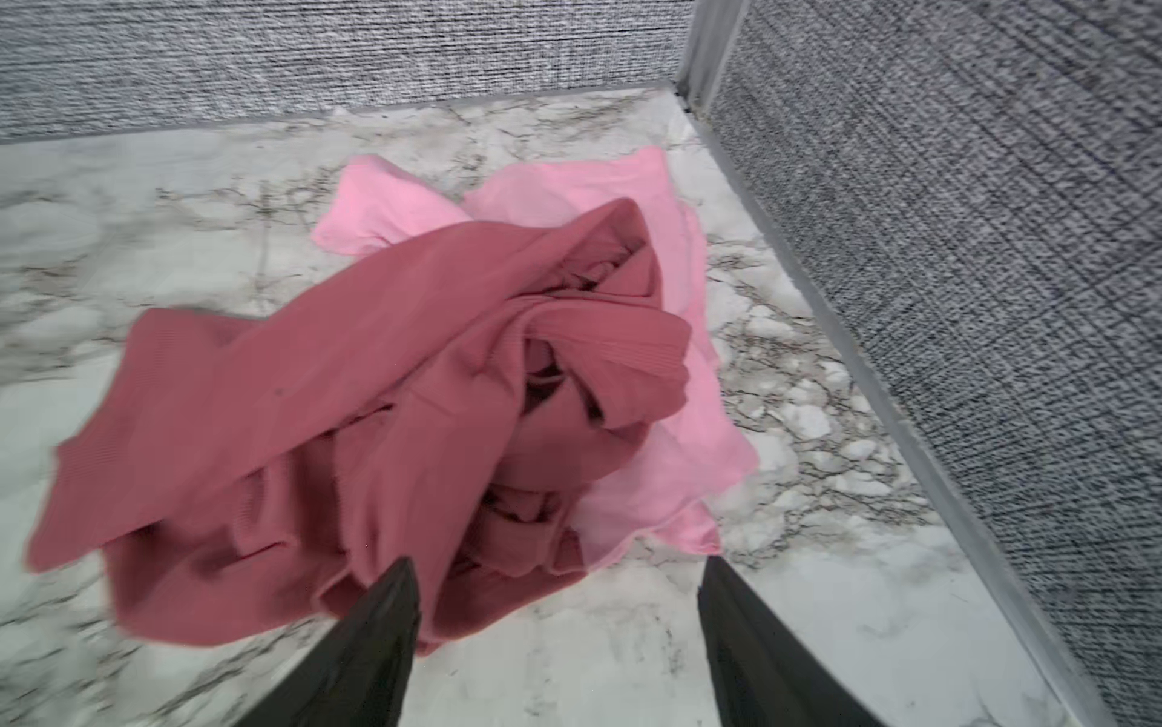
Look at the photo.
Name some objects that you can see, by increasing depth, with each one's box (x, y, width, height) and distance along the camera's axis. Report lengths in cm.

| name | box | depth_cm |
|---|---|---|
| dark red cloth | [27, 200, 662, 445] | 14.5 |
| pink cloth | [313, 147, 444, 420] | 22.7 |

